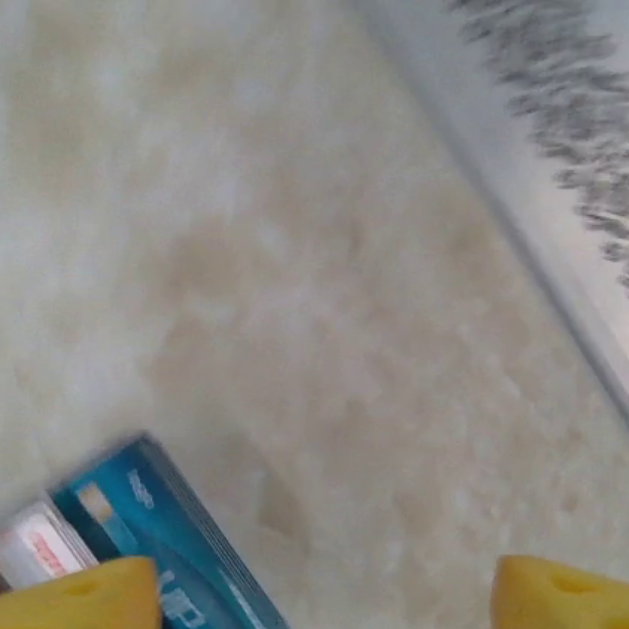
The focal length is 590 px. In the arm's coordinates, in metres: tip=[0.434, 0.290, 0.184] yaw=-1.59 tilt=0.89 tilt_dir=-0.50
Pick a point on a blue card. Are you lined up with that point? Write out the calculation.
Blue card: at (184, 576)
Going straight down, the gripper lands at: (112, 564)
Offset right in the image ≈ 0.012 m
Offset up in the image ≈ -0.002 m
Image right, in the arm's axes = (cos(yaw), sin(yaw)) = (cos(-1.59), sin(-1.59)) = (-0.019, -1.000)
Image up, in the arm's axes = (-sin(yaw), cos(yaw)) = (1.000, -0.019)
Move = offset right * image right + offset up * image up = 0.012 * (-0.019, -1.000) + (-0.002) * (1.000, -0.019) = (-0.002, -0.012) m
Target = tip + move = (0.434, 0.290) + (-0.002, -0.012) = (0.432, 0.278) m
Distance to move = sqrt((-0.002)^2 + (-0.012)^2) = 0.012 m
Lined up (within 0.02 m)? 0.012 < 0.02, so yes
